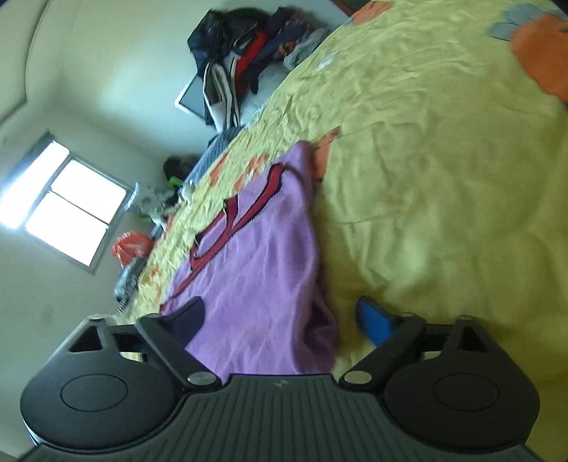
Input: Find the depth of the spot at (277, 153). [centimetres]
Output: About 38.8 centimetres
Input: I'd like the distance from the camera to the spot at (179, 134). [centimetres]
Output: About 275.7 centimetres
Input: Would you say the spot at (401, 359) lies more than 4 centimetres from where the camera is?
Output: Yes
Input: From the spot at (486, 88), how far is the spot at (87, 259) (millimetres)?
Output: About 2850 millimetres
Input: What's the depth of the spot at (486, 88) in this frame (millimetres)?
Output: About 117 millimetres
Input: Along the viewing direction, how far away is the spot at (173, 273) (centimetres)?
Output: About 62.5 centimetres
